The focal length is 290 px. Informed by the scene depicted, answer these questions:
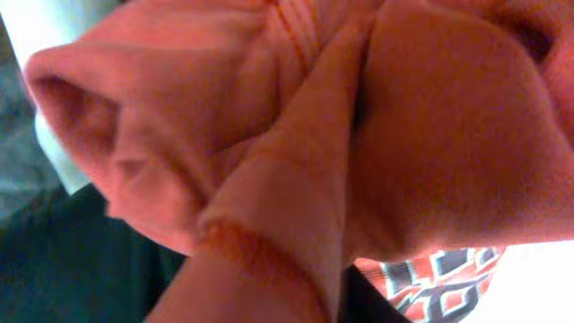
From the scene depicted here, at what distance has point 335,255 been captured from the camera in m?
0.061

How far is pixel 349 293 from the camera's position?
67 millimetres

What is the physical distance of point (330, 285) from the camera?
5.8 cm

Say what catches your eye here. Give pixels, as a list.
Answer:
- red-orange T-shirt (360, 135)

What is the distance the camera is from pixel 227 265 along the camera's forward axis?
50mm

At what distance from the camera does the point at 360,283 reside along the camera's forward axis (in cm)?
7.0
